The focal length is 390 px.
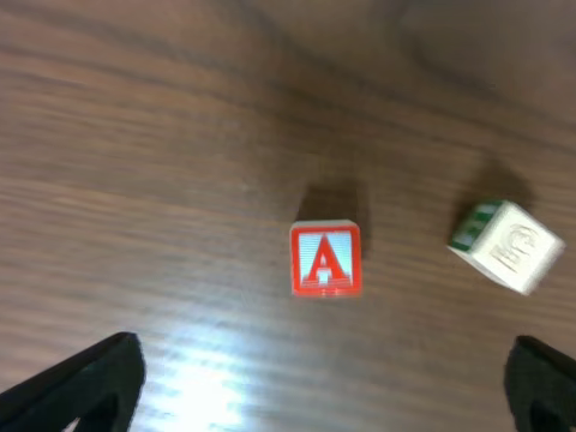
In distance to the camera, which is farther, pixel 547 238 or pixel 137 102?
pixel 137 102

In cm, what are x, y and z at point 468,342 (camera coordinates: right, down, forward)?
(9.4, 6.6, 19.5)

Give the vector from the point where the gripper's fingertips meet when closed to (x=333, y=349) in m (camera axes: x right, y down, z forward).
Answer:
(0.016, 0.035, 0.104)

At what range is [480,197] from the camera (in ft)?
0.63

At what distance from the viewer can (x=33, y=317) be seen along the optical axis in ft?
0.67

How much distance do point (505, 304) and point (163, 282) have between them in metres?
0.18

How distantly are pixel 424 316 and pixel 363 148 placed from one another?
0.301 ft

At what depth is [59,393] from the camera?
0.07 metres

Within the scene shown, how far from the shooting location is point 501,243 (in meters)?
0.16

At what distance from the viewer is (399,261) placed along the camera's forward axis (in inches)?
7.67

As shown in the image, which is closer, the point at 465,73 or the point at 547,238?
the point at 547,238

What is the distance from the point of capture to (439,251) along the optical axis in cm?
19.4

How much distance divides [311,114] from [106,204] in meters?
0.11

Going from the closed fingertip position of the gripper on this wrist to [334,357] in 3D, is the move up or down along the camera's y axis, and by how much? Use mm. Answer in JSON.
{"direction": "down", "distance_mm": 39}

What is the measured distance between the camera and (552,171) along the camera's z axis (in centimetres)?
18.9

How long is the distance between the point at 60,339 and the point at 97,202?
71mm

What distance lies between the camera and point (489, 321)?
0.19m

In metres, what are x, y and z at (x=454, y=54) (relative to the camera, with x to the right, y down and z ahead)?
(0.084, -0.081, 0.189)

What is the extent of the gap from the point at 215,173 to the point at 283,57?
67mm

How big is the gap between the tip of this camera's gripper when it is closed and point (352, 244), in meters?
0.08

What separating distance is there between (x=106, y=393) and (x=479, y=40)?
0.21 metres

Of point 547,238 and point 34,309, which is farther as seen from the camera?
point 34,309

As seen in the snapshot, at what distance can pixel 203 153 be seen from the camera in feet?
0.65

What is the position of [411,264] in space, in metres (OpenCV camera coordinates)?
(0.063, 0.025, 0.195)

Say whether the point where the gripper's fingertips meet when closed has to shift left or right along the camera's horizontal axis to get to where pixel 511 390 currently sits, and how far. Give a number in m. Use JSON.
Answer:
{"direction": "right", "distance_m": 0.047}
